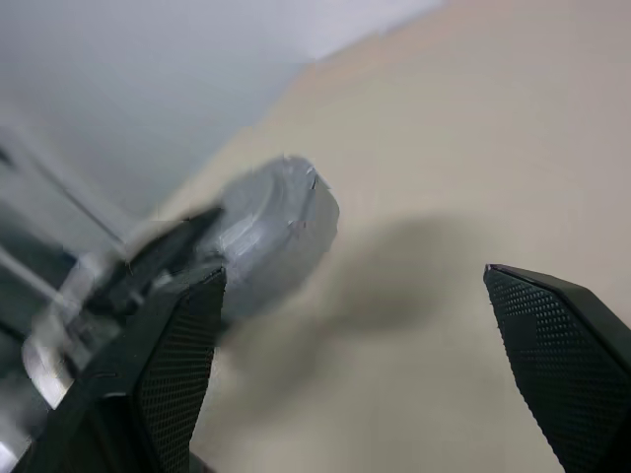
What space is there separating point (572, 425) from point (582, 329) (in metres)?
0.018

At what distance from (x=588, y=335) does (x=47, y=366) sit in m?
0.207

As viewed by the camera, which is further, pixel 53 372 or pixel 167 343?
pixel 53 372

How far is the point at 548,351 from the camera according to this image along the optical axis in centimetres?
7.5

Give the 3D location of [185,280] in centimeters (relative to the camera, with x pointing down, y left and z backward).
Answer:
(1.0, 2.7, -8.5)

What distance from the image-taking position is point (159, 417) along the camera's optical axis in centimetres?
6.3

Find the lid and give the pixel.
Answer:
(275,226)

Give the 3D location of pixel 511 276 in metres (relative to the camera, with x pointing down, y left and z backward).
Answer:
(0.009, -0.046, -0.087)

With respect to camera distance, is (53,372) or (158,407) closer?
(158,407)

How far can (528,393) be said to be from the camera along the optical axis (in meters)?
0.082

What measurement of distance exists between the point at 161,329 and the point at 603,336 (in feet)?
0.243

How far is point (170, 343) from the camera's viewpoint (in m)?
0.068

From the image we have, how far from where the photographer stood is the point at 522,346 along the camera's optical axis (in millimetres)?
84

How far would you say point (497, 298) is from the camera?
0.309 feet

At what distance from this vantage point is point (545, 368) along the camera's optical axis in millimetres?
76

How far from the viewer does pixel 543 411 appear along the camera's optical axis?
7.7 cm

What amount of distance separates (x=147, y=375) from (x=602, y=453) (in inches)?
2.90
